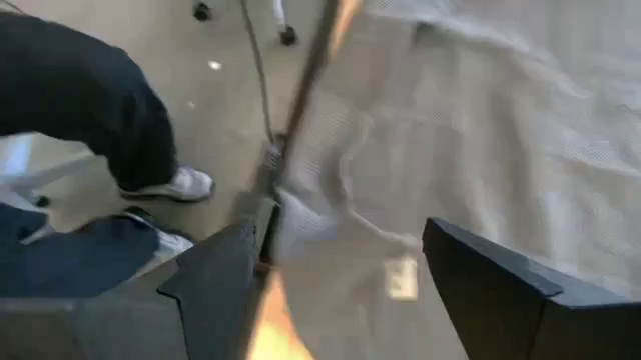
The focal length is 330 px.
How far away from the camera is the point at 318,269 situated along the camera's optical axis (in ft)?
0.78

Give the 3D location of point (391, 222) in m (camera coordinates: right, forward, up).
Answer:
(0.054, 0.244, -0.031)

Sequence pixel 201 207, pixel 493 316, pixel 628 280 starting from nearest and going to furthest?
pixel 493 316, pixel 628 280, pixel 201 207

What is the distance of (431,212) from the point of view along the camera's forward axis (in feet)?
0.80

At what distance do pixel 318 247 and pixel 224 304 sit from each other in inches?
6.56

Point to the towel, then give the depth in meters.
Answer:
(501,131), 0.258 meters

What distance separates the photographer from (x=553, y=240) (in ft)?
0.75

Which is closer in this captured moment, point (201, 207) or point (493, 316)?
point (493, 316)

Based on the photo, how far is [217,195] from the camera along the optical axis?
932mm

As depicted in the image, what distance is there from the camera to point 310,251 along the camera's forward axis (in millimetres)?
242

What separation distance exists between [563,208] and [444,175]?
87mm

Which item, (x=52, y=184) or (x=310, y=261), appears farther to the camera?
(x=52, y=184)

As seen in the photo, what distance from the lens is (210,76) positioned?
107.2 cm

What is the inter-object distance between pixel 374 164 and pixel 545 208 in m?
0.13

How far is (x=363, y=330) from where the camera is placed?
8.74 inches

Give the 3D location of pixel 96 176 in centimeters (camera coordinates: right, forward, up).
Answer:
(-71.0, 102.7, 1.5)

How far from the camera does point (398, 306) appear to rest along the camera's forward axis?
225mm

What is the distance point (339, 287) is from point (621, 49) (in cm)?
30.7
